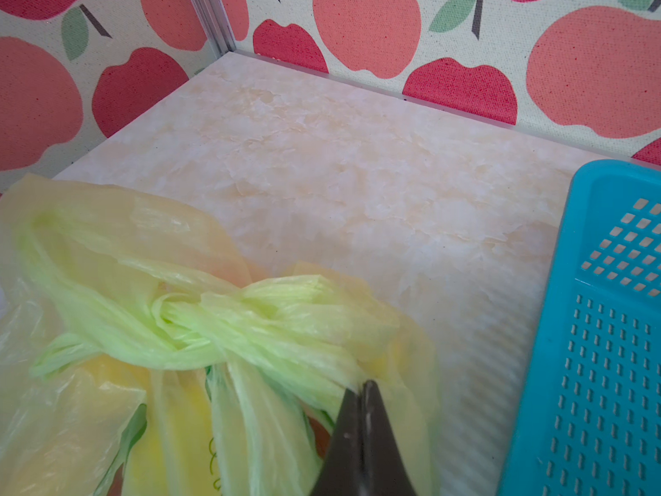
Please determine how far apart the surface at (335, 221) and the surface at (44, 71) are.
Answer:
47.2 centimeters
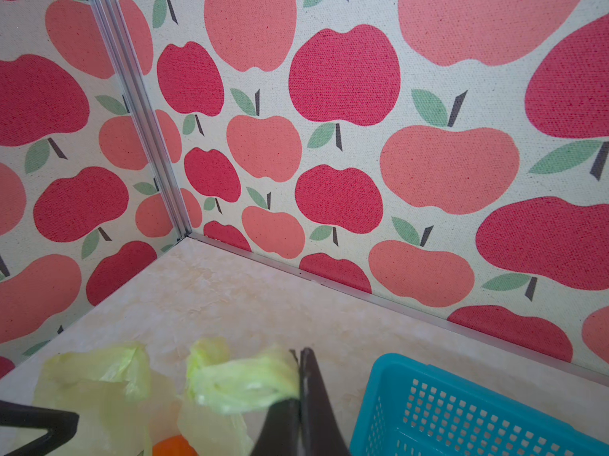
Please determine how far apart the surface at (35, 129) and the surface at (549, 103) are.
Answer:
82.1 centimeters
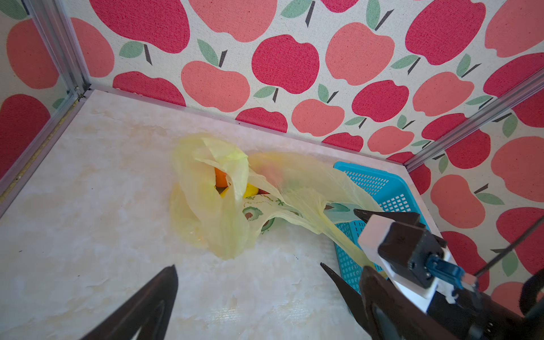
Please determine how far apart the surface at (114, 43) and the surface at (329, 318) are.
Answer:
73.8 centimeters
